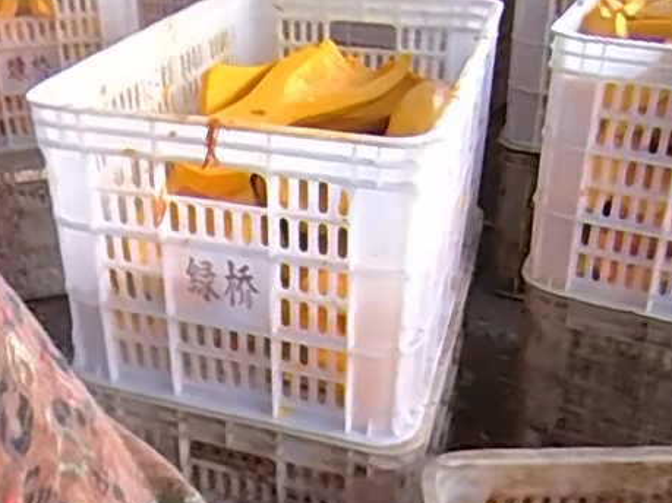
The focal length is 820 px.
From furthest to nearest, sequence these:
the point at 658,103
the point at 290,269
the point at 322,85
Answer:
1. the point at 322,85
2. the point at 658,103
3. the point at 290,269

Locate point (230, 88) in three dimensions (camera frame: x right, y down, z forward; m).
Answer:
(-0.122, -0.189, 0.933)

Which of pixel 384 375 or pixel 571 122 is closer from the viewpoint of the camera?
pixel 384 375

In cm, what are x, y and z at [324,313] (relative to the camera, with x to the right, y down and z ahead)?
(-1.1, 5.2, 70.1)

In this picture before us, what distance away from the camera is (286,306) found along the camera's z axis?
2.315ft

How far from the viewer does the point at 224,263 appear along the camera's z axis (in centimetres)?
70.0

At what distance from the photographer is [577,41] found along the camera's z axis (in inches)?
31.05

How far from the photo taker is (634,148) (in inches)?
32.48

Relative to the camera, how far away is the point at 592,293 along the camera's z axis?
0.903 m

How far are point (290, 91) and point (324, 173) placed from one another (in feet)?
1.116

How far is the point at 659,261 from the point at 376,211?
377 millimetres

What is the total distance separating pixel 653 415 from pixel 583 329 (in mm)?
130

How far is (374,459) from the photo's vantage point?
73.4cm

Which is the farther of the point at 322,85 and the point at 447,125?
the point at 322,85

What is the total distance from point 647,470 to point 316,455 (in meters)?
0.286

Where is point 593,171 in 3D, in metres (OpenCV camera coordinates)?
(0.260, -0.082, 0.850)

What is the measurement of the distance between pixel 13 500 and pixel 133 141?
1.649ft

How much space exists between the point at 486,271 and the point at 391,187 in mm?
894

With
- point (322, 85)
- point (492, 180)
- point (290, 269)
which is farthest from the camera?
point (492, 180)

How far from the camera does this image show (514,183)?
4.445 feet

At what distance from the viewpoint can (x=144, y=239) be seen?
2.313ft

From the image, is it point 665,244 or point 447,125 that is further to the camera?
point 665,244

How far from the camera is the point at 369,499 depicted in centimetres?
77.0
